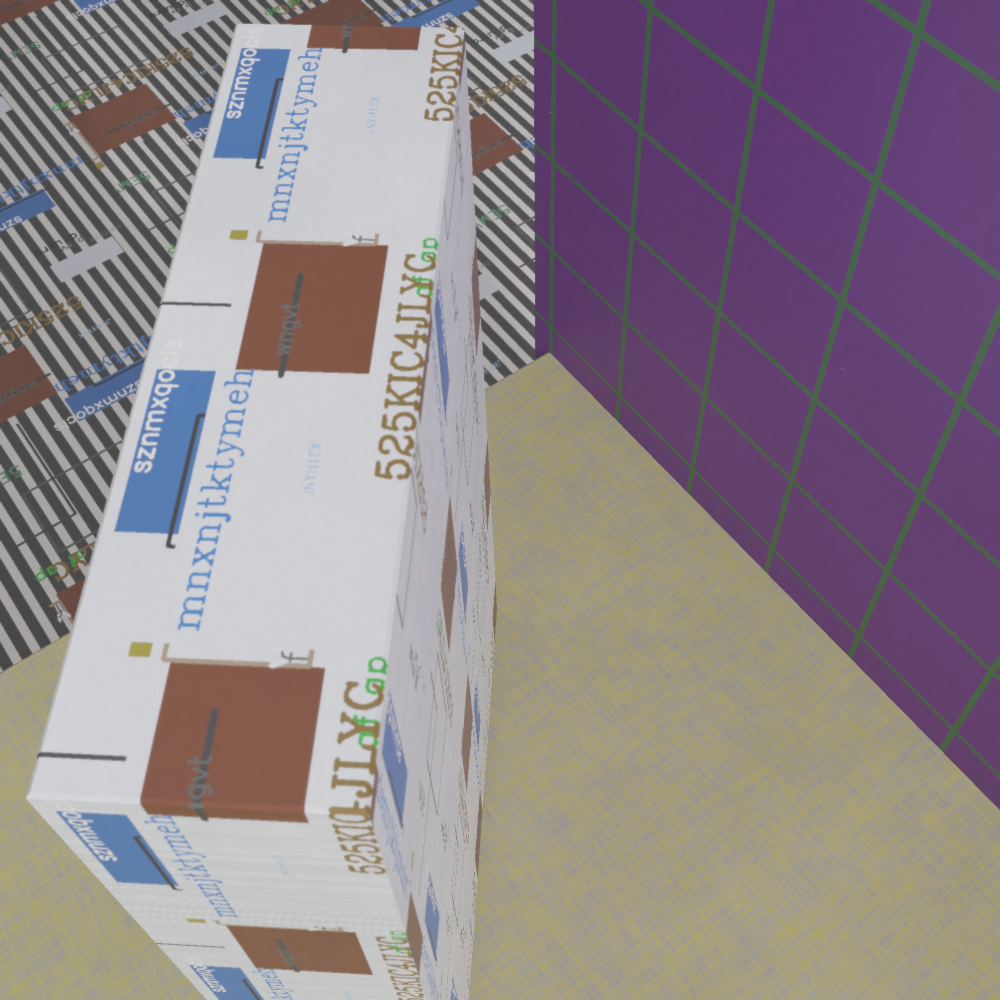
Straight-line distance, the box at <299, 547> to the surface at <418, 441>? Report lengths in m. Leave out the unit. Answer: 0.035
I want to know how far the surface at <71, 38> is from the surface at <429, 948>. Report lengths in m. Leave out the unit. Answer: 2.141
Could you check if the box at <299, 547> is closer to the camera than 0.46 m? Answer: Yes.
